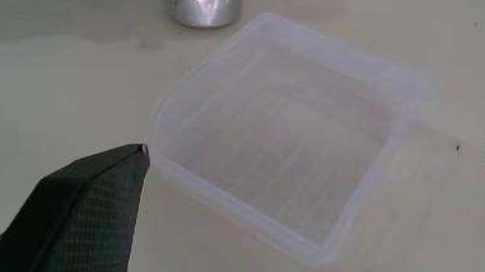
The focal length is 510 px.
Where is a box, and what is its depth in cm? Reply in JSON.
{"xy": [290, 132], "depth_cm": 27.4}
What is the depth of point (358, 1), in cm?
36.9
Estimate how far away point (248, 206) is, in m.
0.22
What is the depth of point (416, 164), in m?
0.26
